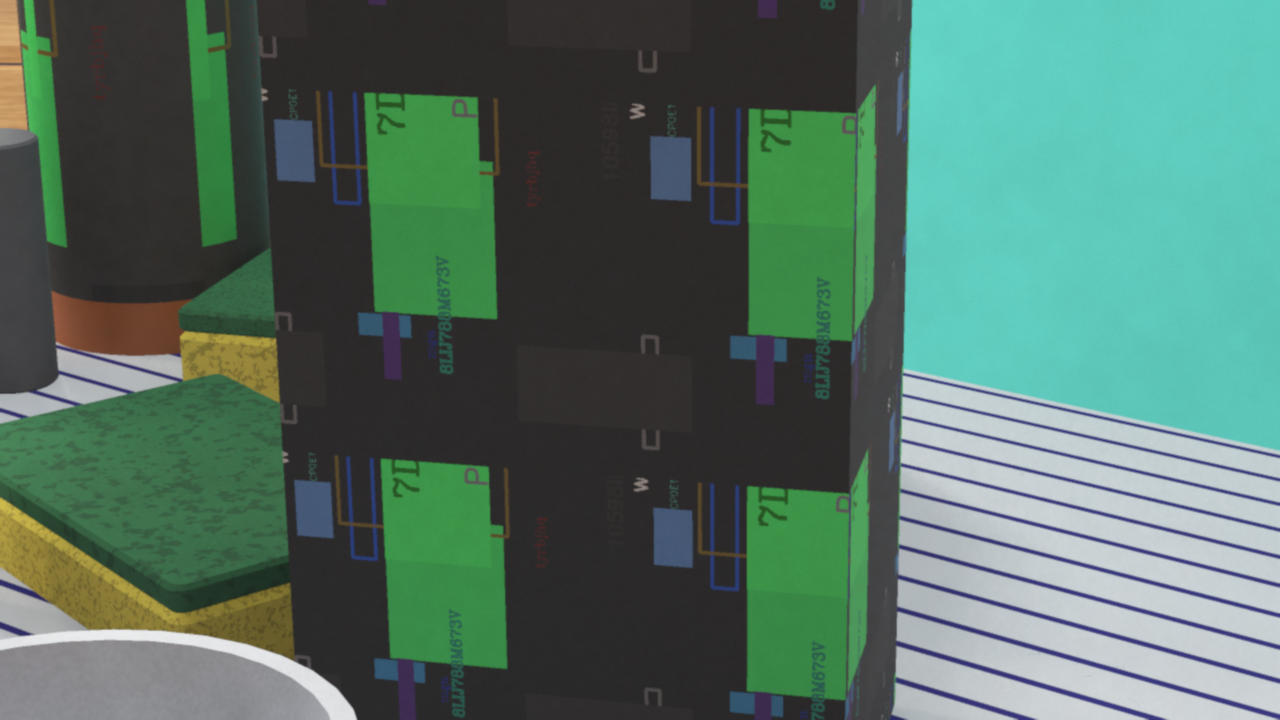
[request] Please report the distance between the lens and the spot at (981, 317). Answer in a sentence.
[reply] The distance from the camera to the spot at (981, 317) comes out to 0.940 m.
[request] Which of the spot at (757, 27) and the spot at (211, 406) is at the greater distance from the camera? Answer in a sentence.
[reply] Of the spot at (757, 27) and the spot at (211, 406), the more remote from the camera is the spot at (211, 406).
[request] So how far away from us is the spot at (206, 268) in this picture? Answer in a sentence.
[reply] Measured from the camera, the spot at (206, 268) is 0.692 m away.
[request] Not the pixel distance, the real one: how far is the spot at (206, 268) from the spot at (757, 27)? Answer in a sentence.
[reply] The spot at (206, 268) and the spot at (757, 27) are 0.339 m apart.
[request] Judging from the image, how far is the spot at (1115, 110) from the spot at (211, 406)? Answer in a sentence.
[reply] Between the spot at (1115, 110) and the spot at (211, 406), the distance is 0.414 m.
[request] Please give distance of the spot at (126, 29) from the spot at (540, 79). Answer in a sentence.
[reply] The real-world distance between the spot at (126, 29) and the spot at (540, 79) is approximately 0.301 m.
[request] Which is nearer in depth, the spot at (1115, 110) or the spot at (126, 29)? Answer in a sentence.
[reply] Of the spot at (1115, 110) and the spot at (126, 29), the shallower in depth is the spot at (126, 29).
